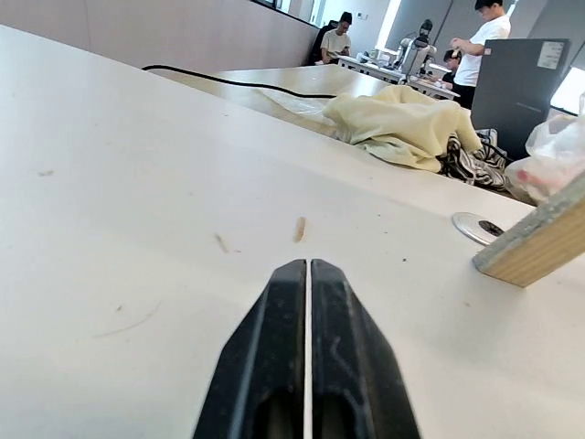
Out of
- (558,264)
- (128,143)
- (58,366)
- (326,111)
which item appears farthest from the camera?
(326,111)

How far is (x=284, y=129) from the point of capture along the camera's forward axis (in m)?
0.362

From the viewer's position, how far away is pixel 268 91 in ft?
1.757

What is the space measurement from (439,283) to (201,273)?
150 mm

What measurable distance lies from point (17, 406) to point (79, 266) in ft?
0.205

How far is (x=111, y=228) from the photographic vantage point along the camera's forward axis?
152 mm

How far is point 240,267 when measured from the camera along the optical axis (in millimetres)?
153

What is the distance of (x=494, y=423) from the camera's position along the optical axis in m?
0.117

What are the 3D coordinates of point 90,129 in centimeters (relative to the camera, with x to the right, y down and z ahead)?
(-17.7, -9.3, 23.2)

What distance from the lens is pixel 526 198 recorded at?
1.356ft

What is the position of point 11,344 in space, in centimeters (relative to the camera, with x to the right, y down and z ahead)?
(-10.1, 3.6, 9.5)

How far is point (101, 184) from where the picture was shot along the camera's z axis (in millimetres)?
180

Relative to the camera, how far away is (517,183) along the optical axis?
41.6cm

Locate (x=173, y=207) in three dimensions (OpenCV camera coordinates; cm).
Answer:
(-8.4, -2.2, 18.0)

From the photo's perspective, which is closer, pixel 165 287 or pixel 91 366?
pixel 91 366

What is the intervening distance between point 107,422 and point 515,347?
0.193 m

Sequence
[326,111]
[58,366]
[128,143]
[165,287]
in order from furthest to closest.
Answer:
[326,111] → [128,143] → [165,287] → [58,366]

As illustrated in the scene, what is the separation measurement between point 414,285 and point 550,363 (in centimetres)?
8.0

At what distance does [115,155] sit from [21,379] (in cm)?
17.1

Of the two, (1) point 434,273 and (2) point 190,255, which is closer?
(2) point 190,255

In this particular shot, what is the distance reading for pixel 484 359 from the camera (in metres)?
0.144

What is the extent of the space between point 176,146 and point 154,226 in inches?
4.56
